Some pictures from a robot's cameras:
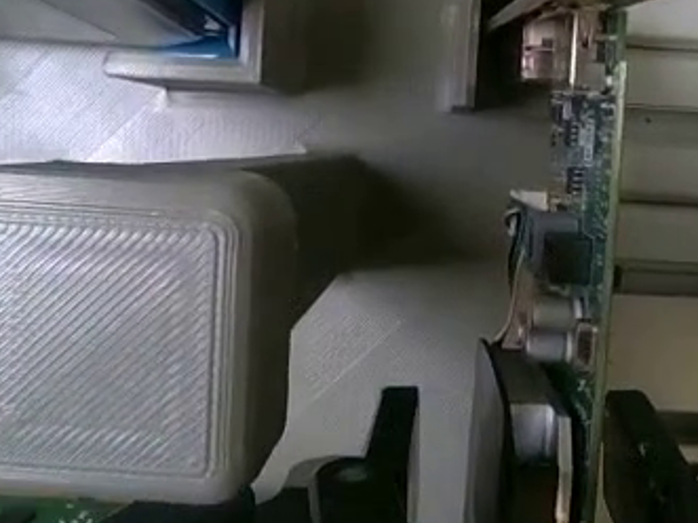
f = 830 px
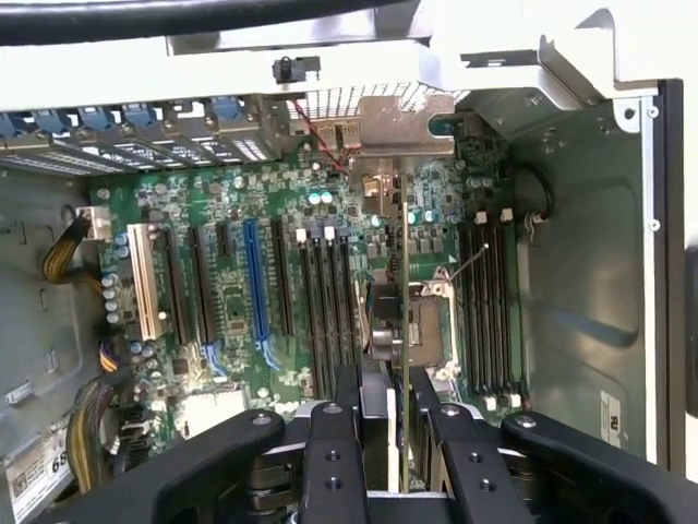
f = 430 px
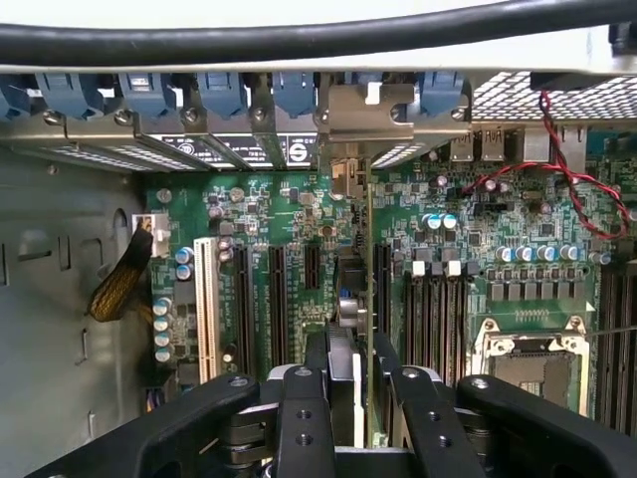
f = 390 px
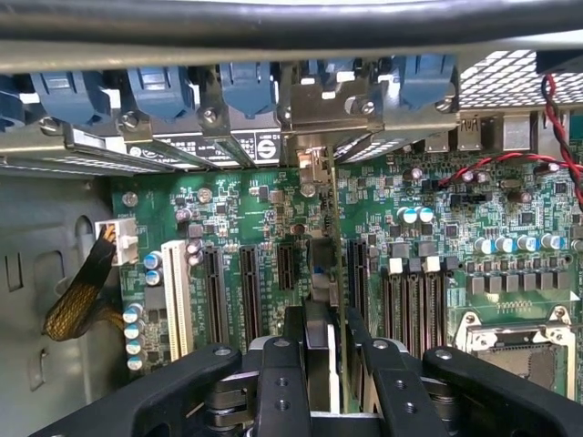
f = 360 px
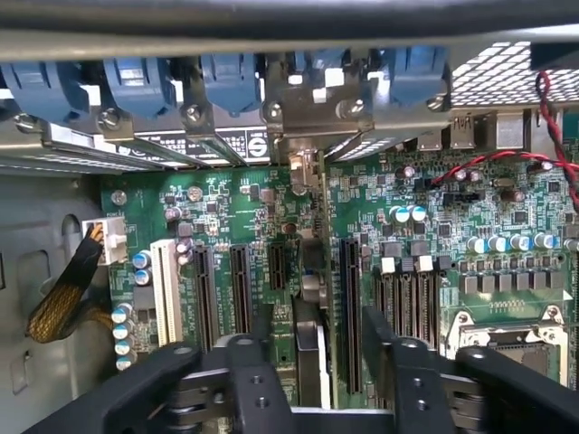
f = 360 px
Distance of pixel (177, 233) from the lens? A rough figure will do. From where the picture was taken, pixel (177, 233) is about 20 cm away.
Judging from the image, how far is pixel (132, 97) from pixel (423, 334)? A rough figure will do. distance from pixel (132, 97) to pixel (423, 334) is roughly 20 cm
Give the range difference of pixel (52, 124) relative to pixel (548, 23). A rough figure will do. Pixel (52, 124) is farther from the camera than pixel (548, 23) by 4 cm.
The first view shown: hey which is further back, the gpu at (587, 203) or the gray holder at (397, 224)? As for the gpu at (587, 203) and the gray holder at (397, 224), the farther away is the gray holder.
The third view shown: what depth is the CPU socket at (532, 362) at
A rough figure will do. The CPU socket at (532, 362) sits 24 cm from the camera.
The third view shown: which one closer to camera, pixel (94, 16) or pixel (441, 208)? Of pixel (94, 16) and pixel (441, 208), the camera is closer to pixel (94, 16).
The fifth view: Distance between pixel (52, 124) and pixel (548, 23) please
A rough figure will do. From pixel (52, 124) to pixel (548, 23) it is 10 cm.
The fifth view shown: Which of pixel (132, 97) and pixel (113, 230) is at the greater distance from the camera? Depth comparison of pixel (132, 97) and pixel (113, 230): the farther is pixel (113, 230).
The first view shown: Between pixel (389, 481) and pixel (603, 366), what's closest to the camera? Weighing pixel (389, 481) against pixel (603, 366) for camera distance, the nearer is pixel (389, 481).
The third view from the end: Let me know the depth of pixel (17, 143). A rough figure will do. The picture puts pixel (17, 143) at a depth of 12 cm.
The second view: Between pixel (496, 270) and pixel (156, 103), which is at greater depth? Comparing pixel (156, 103) and pixel (496, 270), the more distant object is pixel (496, 270).
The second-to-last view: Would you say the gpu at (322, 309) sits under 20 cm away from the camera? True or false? true
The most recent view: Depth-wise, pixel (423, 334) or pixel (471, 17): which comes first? Checking pixel (423, 334) against pixel (471, 17), the one with less depth is pixel (471, 17).
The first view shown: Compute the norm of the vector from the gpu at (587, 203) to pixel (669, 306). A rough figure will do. The estimated distance from pixel (669, 306) to the gpu at (587, 203) is 9 cm.
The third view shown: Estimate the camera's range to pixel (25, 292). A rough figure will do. In camera coordinates, pixel (25, 292) has a depth of 14 cm.
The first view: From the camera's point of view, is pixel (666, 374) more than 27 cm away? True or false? false
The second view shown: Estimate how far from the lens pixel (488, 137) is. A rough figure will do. The distance between the lens and pixel (488, 137) is 33 cm.
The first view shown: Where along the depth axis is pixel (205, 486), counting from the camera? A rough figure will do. The range from the camera to pixel (205, 486) is 8 cm.
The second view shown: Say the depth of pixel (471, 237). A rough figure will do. Seen from the camera, pixel (471, 237) lies at a depth of 34 cm.
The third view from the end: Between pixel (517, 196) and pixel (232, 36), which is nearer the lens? Of pixel (232, 36) and pixel (517, 196), the shallower in depth is pixel (232, 36).
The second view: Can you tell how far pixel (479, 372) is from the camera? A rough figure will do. Along the camera's viewing axis, pixel (479, 372) is 35 cm out.
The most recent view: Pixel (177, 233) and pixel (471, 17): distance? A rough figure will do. Pixel (177, 233) and pixel (471, 17) sit about 18 cm from each other.
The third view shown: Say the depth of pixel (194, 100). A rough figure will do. The z-distance from the camera to pixel (194, 100) is 12 cm.
